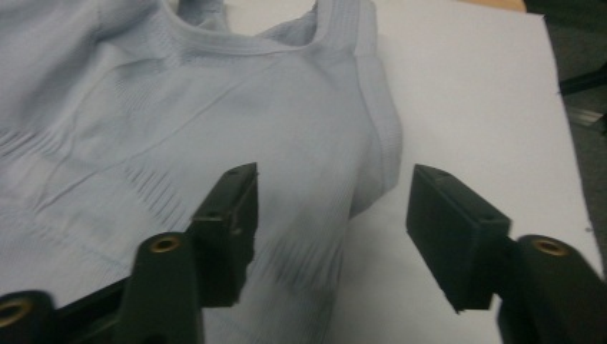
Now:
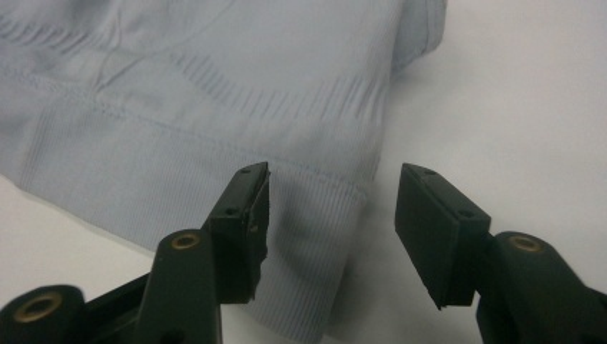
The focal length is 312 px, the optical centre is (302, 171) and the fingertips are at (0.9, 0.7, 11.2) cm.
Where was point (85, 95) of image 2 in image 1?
[23, 215]
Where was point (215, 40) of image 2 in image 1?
[174, 154]
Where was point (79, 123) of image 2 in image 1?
[12, 247]
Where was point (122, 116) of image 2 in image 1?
[64, 242]
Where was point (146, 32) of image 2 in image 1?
[102, 140]
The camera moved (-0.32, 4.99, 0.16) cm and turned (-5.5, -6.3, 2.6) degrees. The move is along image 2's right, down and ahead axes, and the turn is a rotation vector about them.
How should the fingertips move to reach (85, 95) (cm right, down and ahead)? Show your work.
Match in image 1: (23, 215)
Lens distortion: small
With the camera's turn undone = (23, 215) rotated by (5.5, 6.3, -2.6) degrees = (83, 193)
Shift in y = 193 - 95 = 98 px
Pixels from centre = 193 - 171 = 22 px
Depth = (focal length · move down - pixels from centre · move ahead) / shift = (312 · 4.99 - 22 · 0.16) / 98 = (1556.88 - 3.52) / 98 = 1553.36 / 98 = 15.9 cm
Right of the camera = (x - centre x) · depth / focal length = (85 - 302) · 15.9 / 312 = -11.1 cm
Down from the camera = (y - centre y) · depth / focal length = (95 - 171) · 15.9 / 312 = -3.9 cm
From the fingertips = (right, down, depth) - fingertips = (-11.1, -3.9, 15.9) - (0.9, 0.7, 11.2) = (-12.0, -4.6, 4.7) cm
Between the fingers? no
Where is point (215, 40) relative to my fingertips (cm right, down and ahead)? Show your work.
Match in image 1: (174, 154)
Lens distortion: small
With the camera's turn undone = (174, 154) rotated by (5.5, 6.3, -2.6) degrees = (210, 130)
Shift in y = 130 - 40 = 90 px
Pixels from centre = 130 - 171 = -41 px
Depth = (focal length · move down - pixels from centre · move ahead) / shift = (312 · 4.99 - (-41) · 0.16) / 90 = (1556.88 - (-6.56)) / 90 = 1563.44 / 90 = 17.4 cm
Right of the camera = (x - centre x) · depth / focal length = (215 - 302) · 17.4 / 312 = -4.9 cm
Down from the camera = (y - centre y) · depth / focal length = (40 - 171) · 17.4 / 312 = -7.3 cm
From the fingertips = (right, down, depth) - fingertips = (-4.9, -7.3, 17.4) - (0.9, 0.7, 11.2) = (-5.8, -8.0, 6.2) cm
Between the fingers? no
